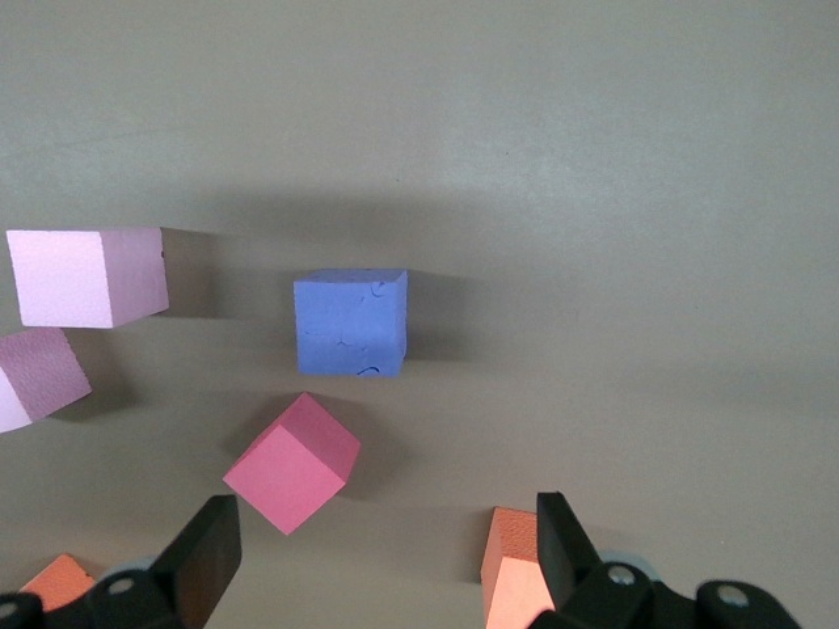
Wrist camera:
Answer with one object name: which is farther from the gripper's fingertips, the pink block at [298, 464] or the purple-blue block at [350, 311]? the pink block
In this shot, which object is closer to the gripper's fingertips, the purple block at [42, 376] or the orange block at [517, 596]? the orange block
